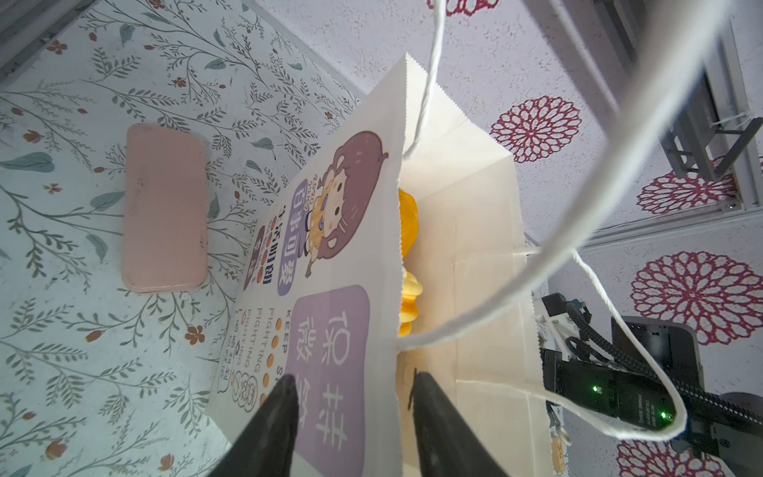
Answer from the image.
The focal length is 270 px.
How far laterally do the gripper fingers have to travel to be aligned with the paper bag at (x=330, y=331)? Answer in m. Use a full sentence.
The left/right gap between the gripper fingers and the paper bag measures 0.012m left.
How far laterally do the gripper fingers have to travel to be aligned with the small pale pink flat box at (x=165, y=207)? Answer in m. Use a full sentence.
The left/right gap between the gripper fingers and the small pale pink flat box measures 0.192m left.
0.06m forward along the gripper axis — would that still leave it short of the paper bag? Write 1 for yes and 0 for no.
0
